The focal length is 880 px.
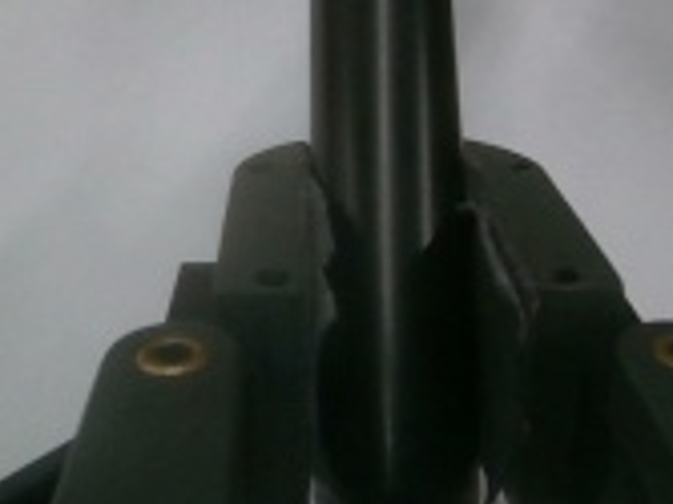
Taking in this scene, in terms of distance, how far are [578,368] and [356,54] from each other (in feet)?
0.122

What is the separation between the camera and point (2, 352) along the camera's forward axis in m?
0.159

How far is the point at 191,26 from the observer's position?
213 mm

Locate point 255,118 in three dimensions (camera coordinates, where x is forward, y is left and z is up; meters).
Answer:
(0.201, 0.019, 0.031)

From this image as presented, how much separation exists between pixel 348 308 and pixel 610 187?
14.4 cm

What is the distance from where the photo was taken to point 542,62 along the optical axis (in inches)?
9.19

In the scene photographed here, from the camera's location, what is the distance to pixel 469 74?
22.5 cm

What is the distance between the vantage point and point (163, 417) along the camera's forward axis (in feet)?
0.211

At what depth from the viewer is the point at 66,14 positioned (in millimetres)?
206

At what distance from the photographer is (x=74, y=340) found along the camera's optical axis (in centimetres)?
16.3

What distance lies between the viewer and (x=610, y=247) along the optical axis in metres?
0.203

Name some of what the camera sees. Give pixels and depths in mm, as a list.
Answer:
- handle [380,223]: 89 mm

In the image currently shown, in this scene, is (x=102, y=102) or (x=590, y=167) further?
(x=590, y=167)

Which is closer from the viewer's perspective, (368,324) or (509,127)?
(368,324)

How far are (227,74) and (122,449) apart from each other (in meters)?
0.157

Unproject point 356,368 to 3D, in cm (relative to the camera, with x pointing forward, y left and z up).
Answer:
(8.6, -0.2, -1.1)

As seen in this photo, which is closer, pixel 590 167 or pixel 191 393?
pixel 191 393

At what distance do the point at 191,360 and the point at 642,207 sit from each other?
0.167 metres
